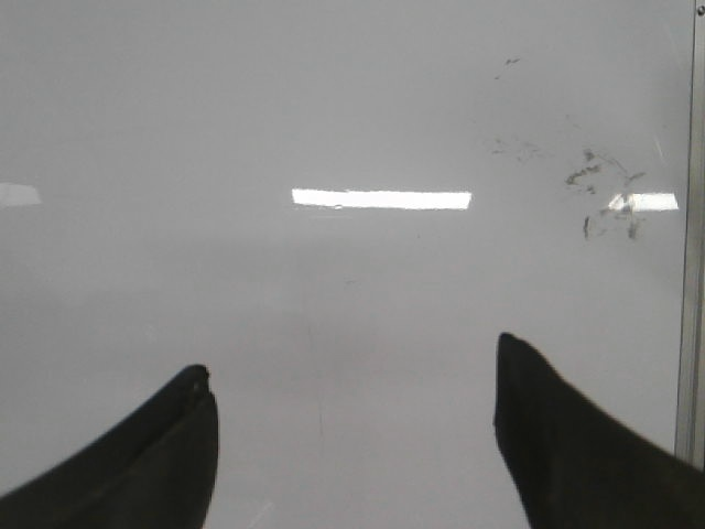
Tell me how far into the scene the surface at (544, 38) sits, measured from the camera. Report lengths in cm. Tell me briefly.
The estimated depth of the surface at (544, 38) from the camera is 34.8 cm.

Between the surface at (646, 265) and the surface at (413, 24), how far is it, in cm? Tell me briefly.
The surface at (413, 24) and the surface at (646, 265) are 21.8 cm apart.

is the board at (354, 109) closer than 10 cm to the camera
No.

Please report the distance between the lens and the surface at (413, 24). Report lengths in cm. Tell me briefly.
The z-distance from the camera to the surface at (413, 24) is 34.5 cm.

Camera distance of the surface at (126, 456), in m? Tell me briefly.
From the viewpoint of this photo, the surface at (126, 456) is 0.078 m away.

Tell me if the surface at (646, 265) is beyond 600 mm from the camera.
No.

